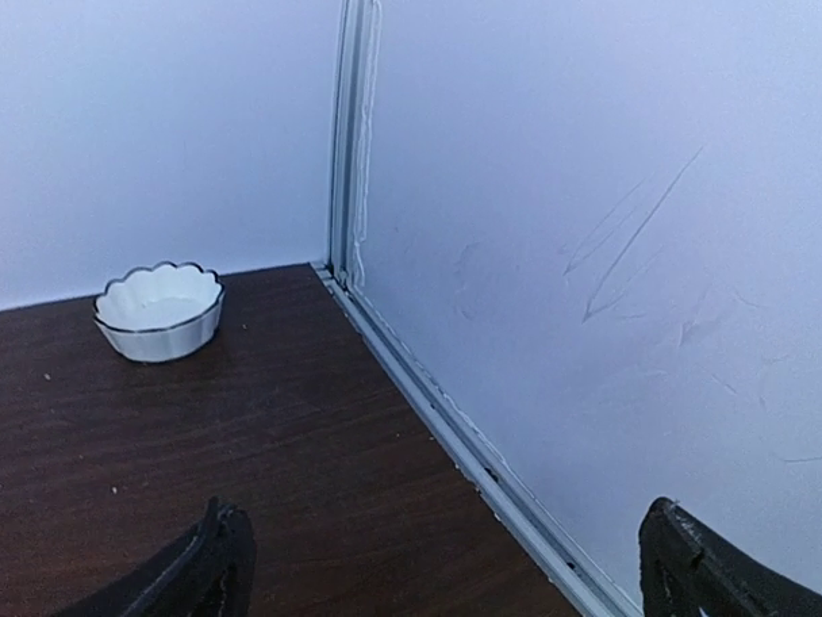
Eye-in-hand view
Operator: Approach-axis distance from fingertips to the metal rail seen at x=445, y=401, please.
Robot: 27.3 cm
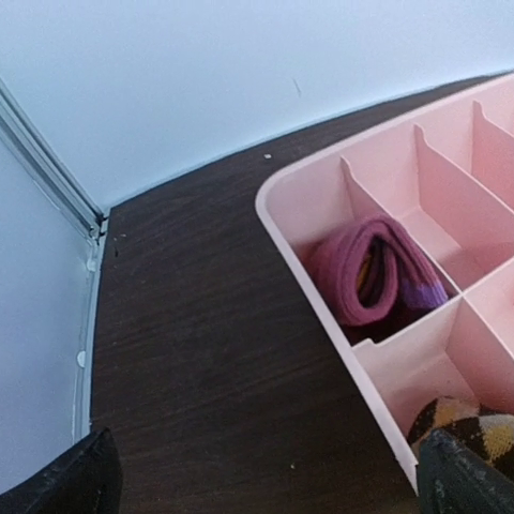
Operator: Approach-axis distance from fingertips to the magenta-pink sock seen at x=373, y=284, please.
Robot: 7.1 cm
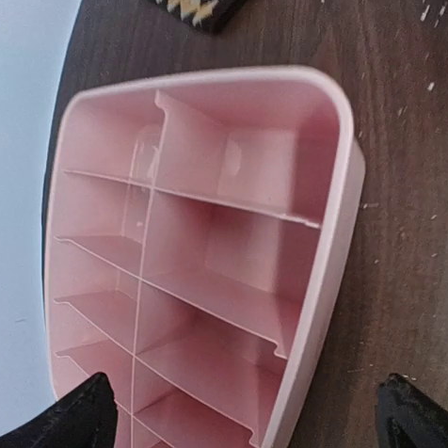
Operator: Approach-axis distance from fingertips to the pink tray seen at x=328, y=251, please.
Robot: 3.9 cm
